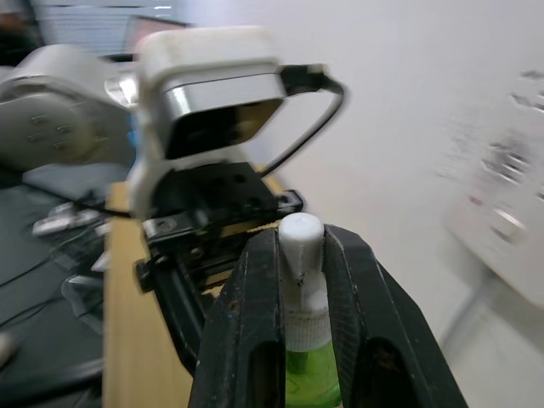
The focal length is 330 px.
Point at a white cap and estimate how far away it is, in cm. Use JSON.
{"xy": [301, 229], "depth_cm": 9.4}
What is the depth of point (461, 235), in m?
0.252
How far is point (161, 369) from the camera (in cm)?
29.5
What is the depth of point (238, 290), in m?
0.069
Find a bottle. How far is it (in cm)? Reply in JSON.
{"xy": [310, 356], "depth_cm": 10.6}
